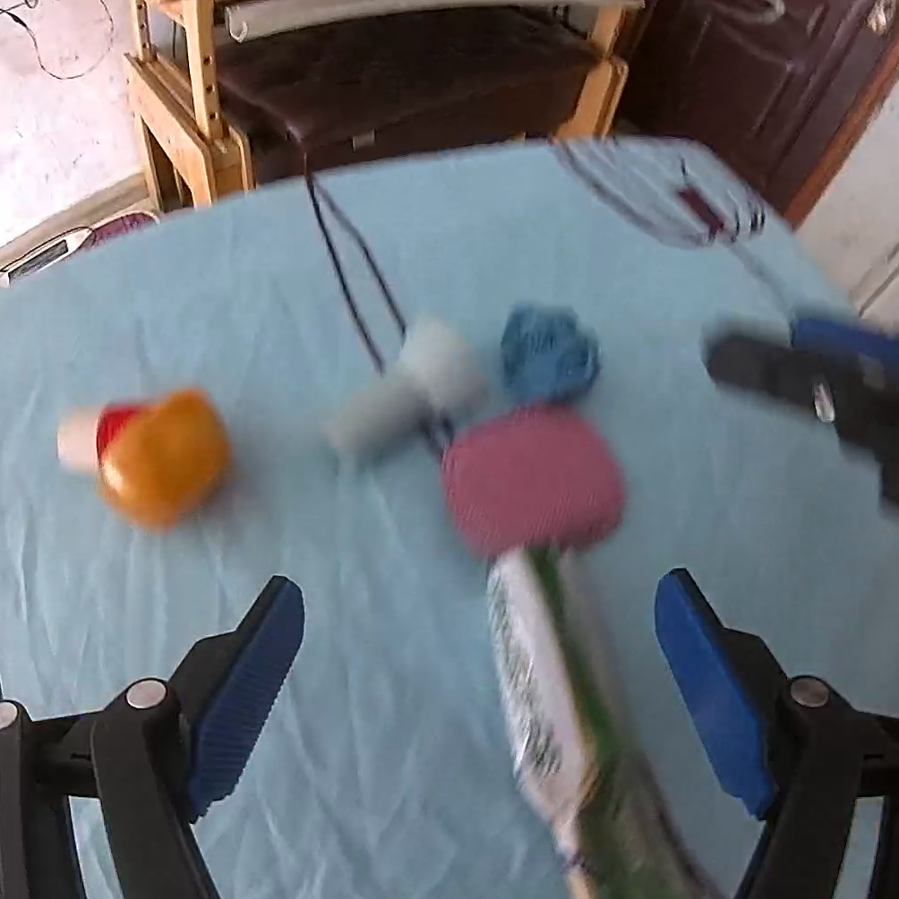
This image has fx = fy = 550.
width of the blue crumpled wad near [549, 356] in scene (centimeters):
3.2
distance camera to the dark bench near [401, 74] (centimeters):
81.1
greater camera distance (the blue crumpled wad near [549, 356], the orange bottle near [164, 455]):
blue crumpled wad
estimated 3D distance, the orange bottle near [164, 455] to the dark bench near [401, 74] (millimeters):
950
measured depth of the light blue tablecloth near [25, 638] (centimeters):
11.6
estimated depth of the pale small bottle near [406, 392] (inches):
6.2
